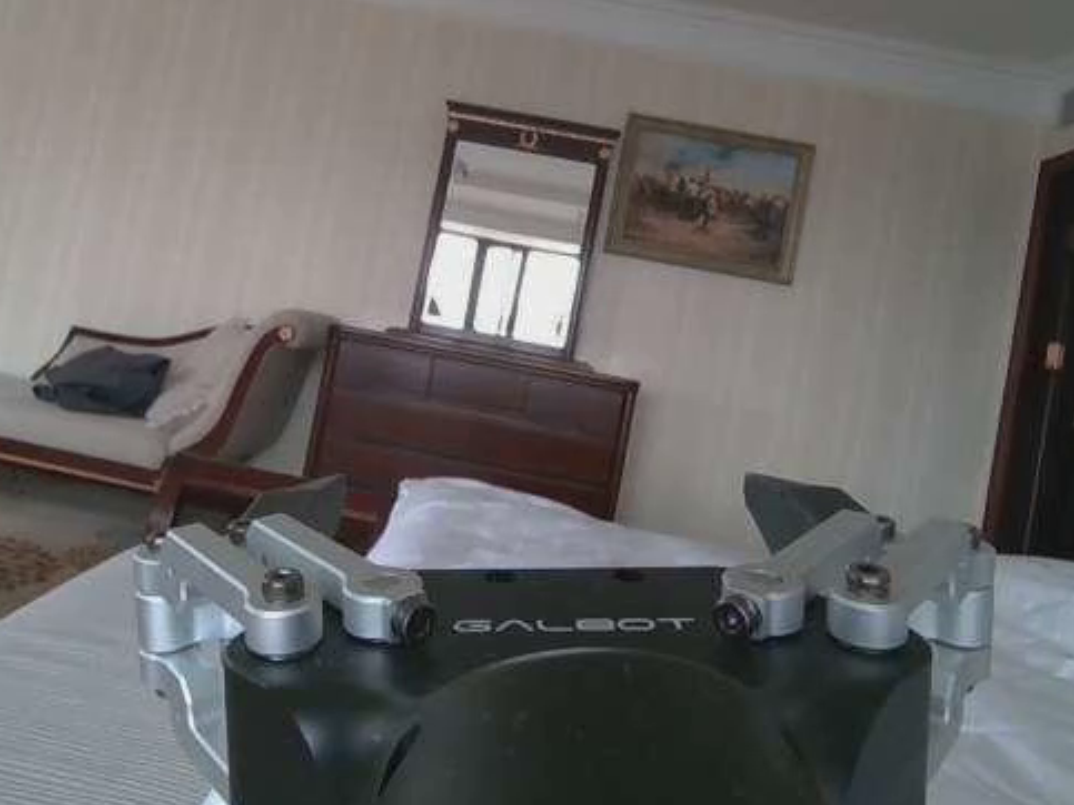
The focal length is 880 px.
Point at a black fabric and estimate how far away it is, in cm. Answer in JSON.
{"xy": [103, 381], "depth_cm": 317.2}
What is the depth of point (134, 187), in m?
3.788
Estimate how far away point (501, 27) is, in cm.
379.4
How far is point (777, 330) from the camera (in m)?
3.691
